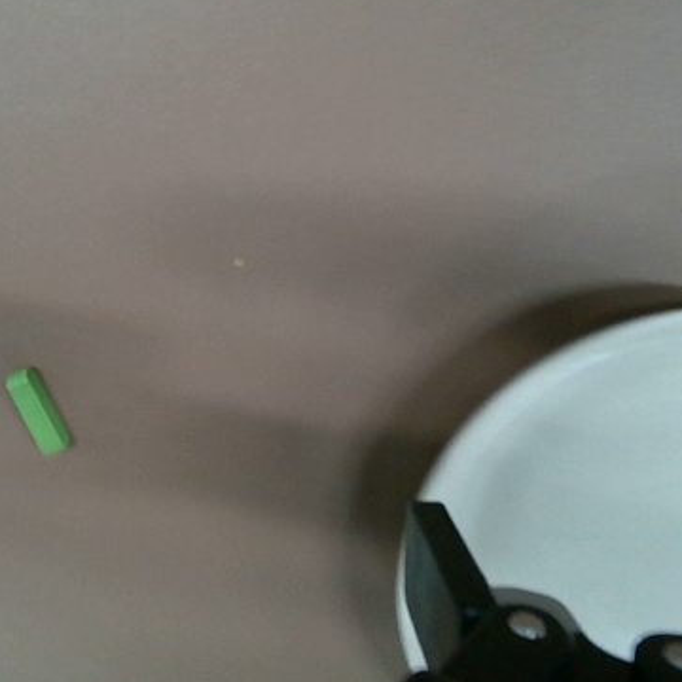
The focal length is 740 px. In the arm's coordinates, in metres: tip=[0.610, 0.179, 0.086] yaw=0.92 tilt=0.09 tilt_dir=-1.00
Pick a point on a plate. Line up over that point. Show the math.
Plate: at (650, 480)
Where the gripper would land: (219, 369)
Offset right in the picture ≈ 0.152 m
Offset up in the picture ≈ -0.041 m
Picture right, in the arm's axes = (cos(yaw), sin(yaw)) = (cos(0.92), sin(0.92)) = (0.606, 0.796)
Picture up, in the arm's axes = (-sin(yaw), cos(yaw)) = (-0.796, 0.606)
Move = offset right × picture right + offset up × picture up = 0.152 × (0.606, 0.796) + (-0.041) × (-0.796, 0.606) = (0.125, 0.096) m
New position = tip + move = (0.610, 0.179) + (0.125, 0.096) = (0.735, 0.275) m
Length of the move = √(0.125² + 0.096²) = 0.158 m
Already lined up (within 0.02 m)? 0.158 ≥ 0.02, so no
